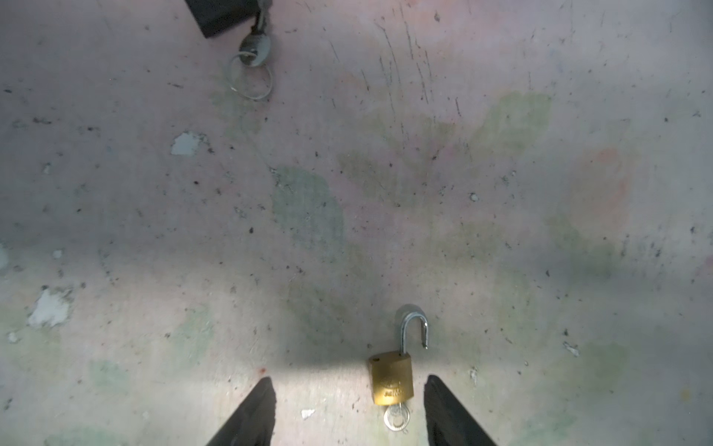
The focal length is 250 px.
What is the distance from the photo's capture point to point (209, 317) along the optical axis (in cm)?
12.2

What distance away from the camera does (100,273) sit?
0.117m

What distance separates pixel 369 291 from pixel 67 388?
150mm

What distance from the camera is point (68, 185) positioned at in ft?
0.375

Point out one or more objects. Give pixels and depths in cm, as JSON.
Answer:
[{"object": "brass padlock", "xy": [392, 380], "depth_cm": 12.3}]

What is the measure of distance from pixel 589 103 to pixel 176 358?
0.249 metres

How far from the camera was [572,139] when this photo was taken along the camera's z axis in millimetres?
137

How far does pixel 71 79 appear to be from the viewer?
0.113m

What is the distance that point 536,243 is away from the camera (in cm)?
13.7

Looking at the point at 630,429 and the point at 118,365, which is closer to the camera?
the point at 118,365

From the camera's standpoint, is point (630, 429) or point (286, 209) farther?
point (630, 429)

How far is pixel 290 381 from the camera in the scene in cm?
12.7

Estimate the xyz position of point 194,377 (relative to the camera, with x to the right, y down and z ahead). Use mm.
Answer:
(-75, 61, 122)

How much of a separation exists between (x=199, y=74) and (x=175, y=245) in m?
0.077

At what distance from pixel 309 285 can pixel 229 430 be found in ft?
0.214

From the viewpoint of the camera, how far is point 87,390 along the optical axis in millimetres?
118

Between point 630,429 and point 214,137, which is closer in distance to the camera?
point 214,137

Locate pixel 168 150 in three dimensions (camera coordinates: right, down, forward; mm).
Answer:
(-84, -41, 118)
